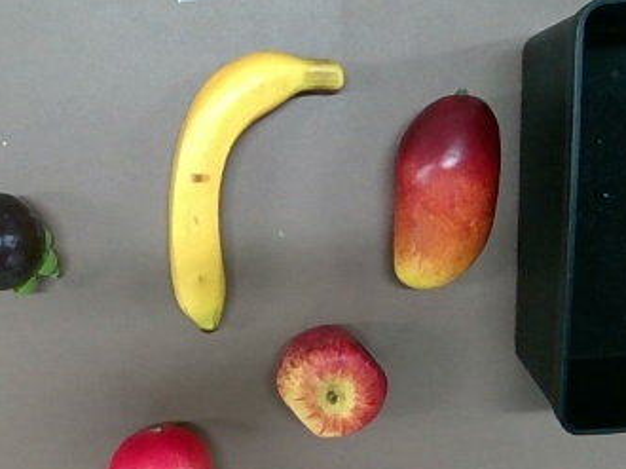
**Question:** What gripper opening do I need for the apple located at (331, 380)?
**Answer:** Looks like 7.3cm.

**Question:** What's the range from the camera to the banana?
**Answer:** 44.1cm from the camera.

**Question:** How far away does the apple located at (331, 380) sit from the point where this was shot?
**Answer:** The apple located at (331, 380) sits about 46.5cm away.

